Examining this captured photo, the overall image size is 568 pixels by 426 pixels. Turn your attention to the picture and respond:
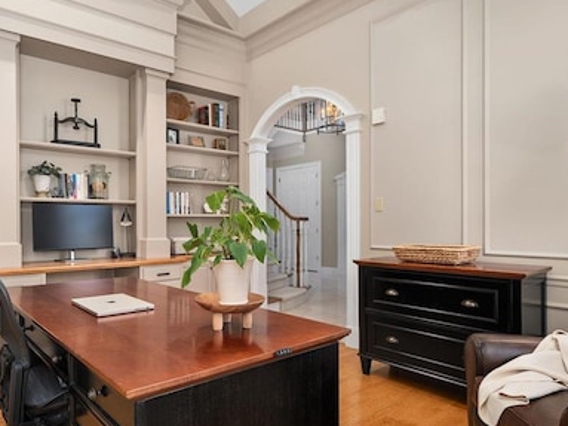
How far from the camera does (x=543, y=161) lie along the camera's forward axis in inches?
109

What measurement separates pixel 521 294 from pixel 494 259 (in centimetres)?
64

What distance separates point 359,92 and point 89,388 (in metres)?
3.34

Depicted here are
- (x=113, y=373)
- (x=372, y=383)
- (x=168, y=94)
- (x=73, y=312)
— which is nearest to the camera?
(x=113, y=373)

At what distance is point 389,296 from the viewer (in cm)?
291

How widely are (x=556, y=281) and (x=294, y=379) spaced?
2.26 m

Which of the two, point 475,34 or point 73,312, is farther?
point 475,34

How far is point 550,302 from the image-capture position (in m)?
2.75

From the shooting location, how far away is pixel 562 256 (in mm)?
2697

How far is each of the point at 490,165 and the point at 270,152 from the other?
6664mm

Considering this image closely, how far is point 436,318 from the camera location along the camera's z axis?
2.69 m

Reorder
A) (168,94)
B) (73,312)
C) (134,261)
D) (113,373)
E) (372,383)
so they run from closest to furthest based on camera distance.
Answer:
(113,373) → (73,312) → (372,383) → (134,261) → (168,94)

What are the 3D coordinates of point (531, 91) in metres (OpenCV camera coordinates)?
(1.57, -0.78, 2.84)

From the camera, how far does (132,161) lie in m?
4.03

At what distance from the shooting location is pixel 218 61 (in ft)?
15.2

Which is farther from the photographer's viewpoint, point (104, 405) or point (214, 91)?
point (214, 91)

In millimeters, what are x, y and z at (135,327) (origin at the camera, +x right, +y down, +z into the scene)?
(-507, 387, 1281)

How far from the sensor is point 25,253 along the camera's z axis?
3334 mm

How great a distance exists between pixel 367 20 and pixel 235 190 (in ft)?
10.2

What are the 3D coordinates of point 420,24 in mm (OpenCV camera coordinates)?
(1040, -1476, 3359)

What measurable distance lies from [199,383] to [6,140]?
2.96m

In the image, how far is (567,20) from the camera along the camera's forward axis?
8.97 ft

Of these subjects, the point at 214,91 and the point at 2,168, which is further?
the point at 214,91
